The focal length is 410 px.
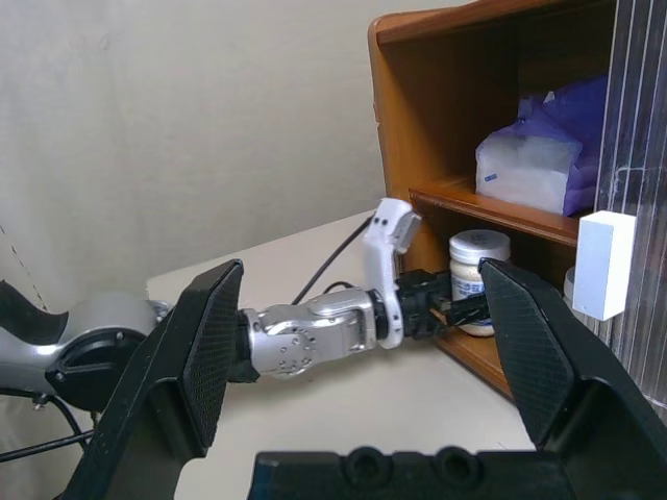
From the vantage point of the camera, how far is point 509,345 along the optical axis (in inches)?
3.64

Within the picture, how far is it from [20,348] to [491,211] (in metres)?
0.328

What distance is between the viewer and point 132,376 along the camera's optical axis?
6.8cm

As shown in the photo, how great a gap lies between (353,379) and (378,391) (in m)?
0.027

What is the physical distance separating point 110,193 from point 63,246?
136 millimetres

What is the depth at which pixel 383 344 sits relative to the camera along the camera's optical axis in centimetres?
35.3

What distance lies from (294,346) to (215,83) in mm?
617

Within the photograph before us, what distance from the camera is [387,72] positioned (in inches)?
12.99

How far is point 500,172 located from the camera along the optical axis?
304 millimetres

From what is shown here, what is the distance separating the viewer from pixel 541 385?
0.077 m

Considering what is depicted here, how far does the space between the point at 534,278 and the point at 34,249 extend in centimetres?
88.6

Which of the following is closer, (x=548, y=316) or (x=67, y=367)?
(x=548, y=316)

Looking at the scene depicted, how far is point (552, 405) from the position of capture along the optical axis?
73 millimetres

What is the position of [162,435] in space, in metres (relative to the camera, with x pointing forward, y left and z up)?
(0.070, 0.028, -0.032)

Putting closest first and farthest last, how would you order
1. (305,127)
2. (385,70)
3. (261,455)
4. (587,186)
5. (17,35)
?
(261,455), (587,186), (385,70), (17,35), (305,127)

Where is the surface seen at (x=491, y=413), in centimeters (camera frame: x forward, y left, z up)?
(31.9, -12.8, -12.9)

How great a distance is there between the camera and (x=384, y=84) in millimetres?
332

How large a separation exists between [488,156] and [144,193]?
675 millimetres

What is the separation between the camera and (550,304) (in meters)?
0.082

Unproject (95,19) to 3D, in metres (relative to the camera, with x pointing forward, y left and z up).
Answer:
(0.672, 0.386, 0.382)

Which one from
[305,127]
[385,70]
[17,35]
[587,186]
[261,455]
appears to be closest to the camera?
[261,455]

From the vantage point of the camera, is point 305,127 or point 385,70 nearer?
point 385,70

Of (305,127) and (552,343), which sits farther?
(305,127)
